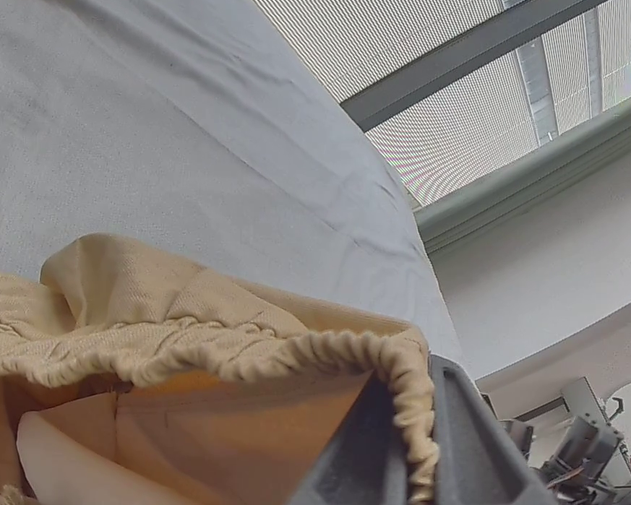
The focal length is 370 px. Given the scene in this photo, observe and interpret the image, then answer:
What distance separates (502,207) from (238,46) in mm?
1695

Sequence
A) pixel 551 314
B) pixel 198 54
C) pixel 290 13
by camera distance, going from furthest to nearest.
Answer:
pixel 551 314 > pixel 290 13 > pixel 198 54

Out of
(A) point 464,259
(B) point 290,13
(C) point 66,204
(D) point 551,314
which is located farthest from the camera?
(A) point 464,259

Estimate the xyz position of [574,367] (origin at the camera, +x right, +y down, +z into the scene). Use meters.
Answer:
(1.657, 0.859, 2.132)

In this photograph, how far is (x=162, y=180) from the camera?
413 millimetres

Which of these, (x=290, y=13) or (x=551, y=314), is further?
(x=551, y=314)

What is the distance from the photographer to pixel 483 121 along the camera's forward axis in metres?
1.532

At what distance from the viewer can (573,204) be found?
1.848m

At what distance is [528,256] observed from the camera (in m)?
1.937

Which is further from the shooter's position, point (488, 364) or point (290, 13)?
point (488, 364)

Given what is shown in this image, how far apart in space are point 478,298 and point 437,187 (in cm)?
70.4

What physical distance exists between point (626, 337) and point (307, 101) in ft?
8.228

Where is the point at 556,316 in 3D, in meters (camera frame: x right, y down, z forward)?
(1.256, 0.402, 1.768)

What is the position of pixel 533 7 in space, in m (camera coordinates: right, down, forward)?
(0.830, -0.952, 1.094)

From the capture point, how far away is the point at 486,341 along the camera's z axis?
1.960 meters

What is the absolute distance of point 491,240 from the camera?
2089mm

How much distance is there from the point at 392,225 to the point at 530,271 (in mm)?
1234

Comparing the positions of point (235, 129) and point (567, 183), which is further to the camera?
point (567, 183)

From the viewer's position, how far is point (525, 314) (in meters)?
1.868

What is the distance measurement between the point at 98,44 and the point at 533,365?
2478 millimetres

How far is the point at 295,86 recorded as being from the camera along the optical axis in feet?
3.134

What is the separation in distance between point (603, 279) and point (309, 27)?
1.919 m

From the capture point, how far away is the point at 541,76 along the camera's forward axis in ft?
4.414
